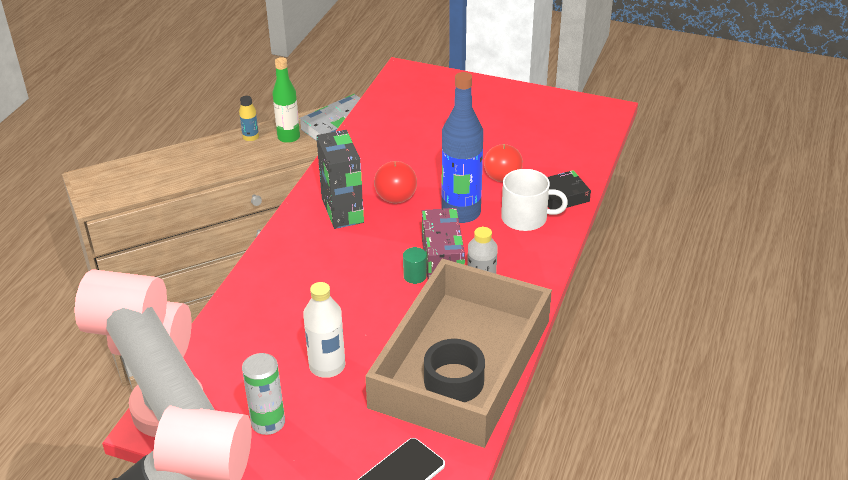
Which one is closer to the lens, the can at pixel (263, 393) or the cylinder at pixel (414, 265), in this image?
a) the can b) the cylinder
a
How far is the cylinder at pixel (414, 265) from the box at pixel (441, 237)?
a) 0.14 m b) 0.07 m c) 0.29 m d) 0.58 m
b
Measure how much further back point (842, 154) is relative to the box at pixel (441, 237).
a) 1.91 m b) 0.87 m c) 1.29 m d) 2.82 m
a
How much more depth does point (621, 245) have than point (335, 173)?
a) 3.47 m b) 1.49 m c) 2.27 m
b
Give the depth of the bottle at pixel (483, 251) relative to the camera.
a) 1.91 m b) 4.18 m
a
